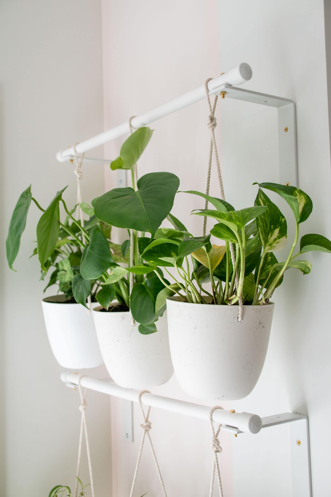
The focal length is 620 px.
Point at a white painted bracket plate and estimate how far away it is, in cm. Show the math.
Pixel: (282, 126)
Endpoints: (236, 86), (297, 185)
Span in the image = √((297 - 236)² + (185 - 86)²) = 116 px
Actual span ≈ 17.2 cm
Distance = focal length · actual span / span in the image = 620 · 17.2 / 116 = 91.9 cm
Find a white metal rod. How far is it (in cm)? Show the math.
Pixel: (170, 404)
Endpoints: (62, 377), (260, 426)
Span in the image = √((260 - 62)² + (426 - 377)²) = 204 px
Actual span ≈ 31.2 cm
Distance = focal length · actual span / span in the image = 620 · 31.2 / 204 = 94.8 cm
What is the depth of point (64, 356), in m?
1.197
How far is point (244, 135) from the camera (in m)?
1.030
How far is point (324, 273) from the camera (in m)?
0.885
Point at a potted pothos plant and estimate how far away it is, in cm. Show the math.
Pixel: (138, 317)
Endpoints: (134, 387), (140, 128)
Span in the image = √((140 - 134)² + (387 - 128)²) = 259 px
Actual span ≈ 38.6 cm
Distance = focal length · actual span / span in the image = 620 · 38.6 / 259 = 92.4 cm
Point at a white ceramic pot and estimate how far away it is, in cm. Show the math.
Pixel: (217, 348)
Endpoints: (168, 331), (264, 362)
Span in the image = √((264 - 168)² + (362 - 331)²) = 101 px
Actual span ≈ 13.1 cm
Distance = focal length · actual span / span in the image = 620 · 13.1 / 101 = 80.4 cm
